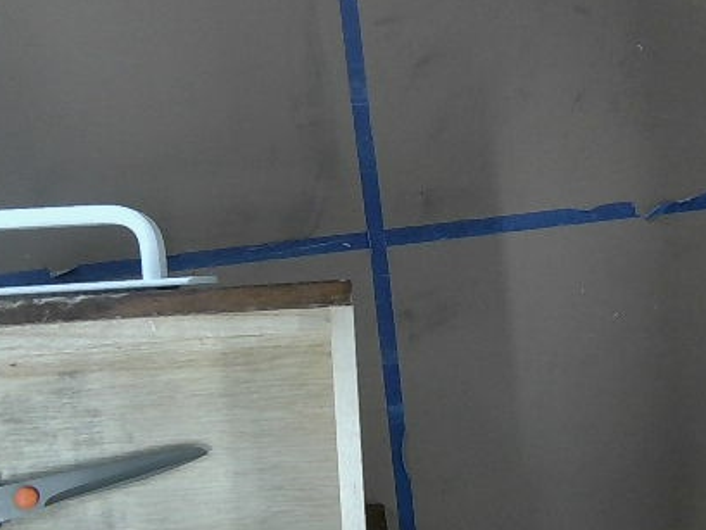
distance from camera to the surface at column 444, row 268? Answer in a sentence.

The distance between the lens and the surface at column 444, row 268 is 18.5 inches.

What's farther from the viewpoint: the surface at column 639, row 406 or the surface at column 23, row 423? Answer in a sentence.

Depth comparison of the surface at column 639, row 406 and the surface at column 23, row 423: the farther is the surface at column 639, row 406.

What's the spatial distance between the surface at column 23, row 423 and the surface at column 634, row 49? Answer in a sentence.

The surface at column 23, row 423 and the surface at column 634, row 49 sit about 14.8 inches from each other.

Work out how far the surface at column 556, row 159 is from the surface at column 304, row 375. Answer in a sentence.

The surface at column 556, row 159 and the surface at column 304, row 375 are 8.3 inches apart.

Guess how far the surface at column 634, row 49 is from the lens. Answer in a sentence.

The range from the camera to the surface at column 634, row 49 is 18.0 inches.

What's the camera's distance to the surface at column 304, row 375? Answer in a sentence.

The photo places the surface at column 304, row 375 at a depth of 13.7 inches.

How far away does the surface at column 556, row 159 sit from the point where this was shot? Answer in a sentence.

The surface at column 556, row 159 is at a depth of 18.2 inches.

